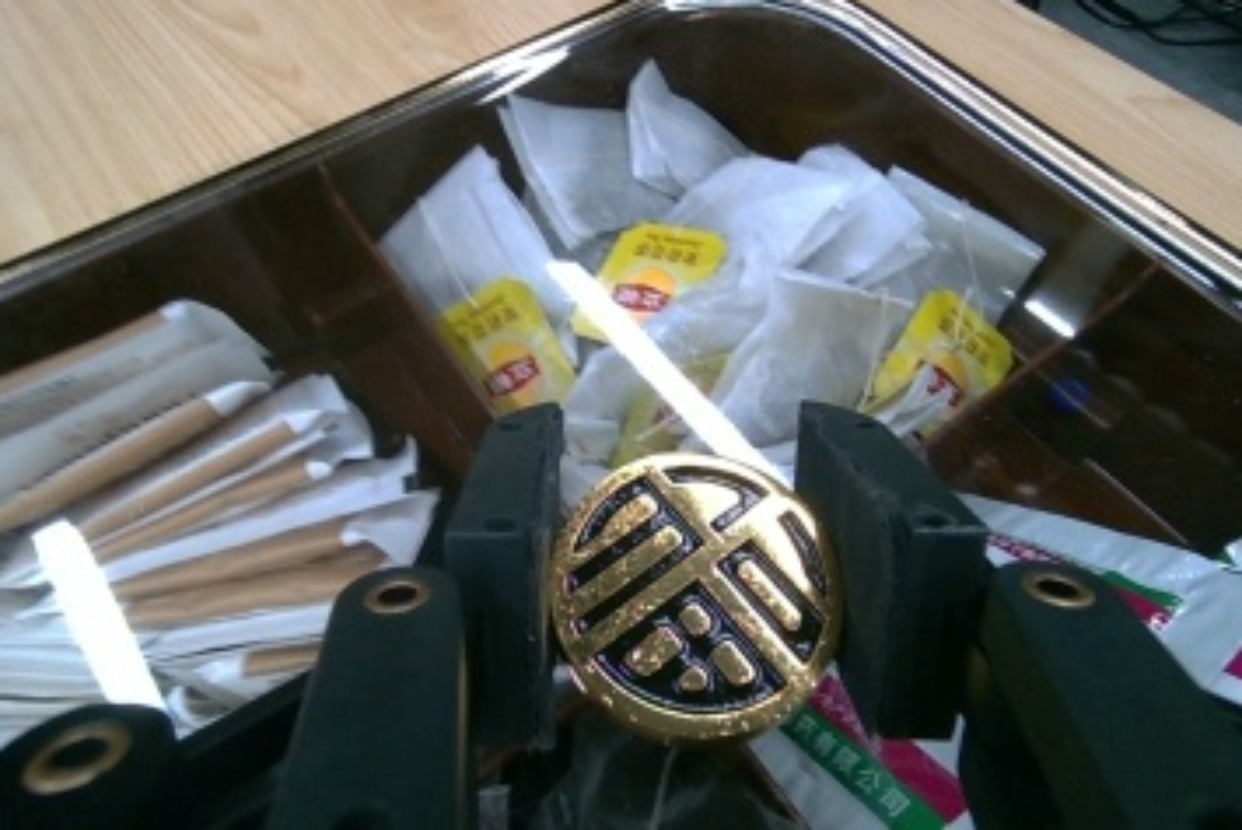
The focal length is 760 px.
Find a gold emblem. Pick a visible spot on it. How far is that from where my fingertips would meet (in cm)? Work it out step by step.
Where the fingertips would meet: pixel (674, 453), depth ~ 11.2 cm
Gold emblem: pixel (694, 607), depth ~ 8.2 cm
Ahead = object depth - fingertip depth = 8.2 - 11.2 = -3.0 cm
Right of the fingertips ~ 0.0 cm
Down from the fingertips ~ 1.5 cm
Distance = sqrt(ahead**2 + right**2 + down**2) = sqrt((-3.0)**2 + 0.0**2 + 1.5**2) = 3.4 cm
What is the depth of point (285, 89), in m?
0.270
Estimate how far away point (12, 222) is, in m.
0.237
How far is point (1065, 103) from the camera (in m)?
0.265
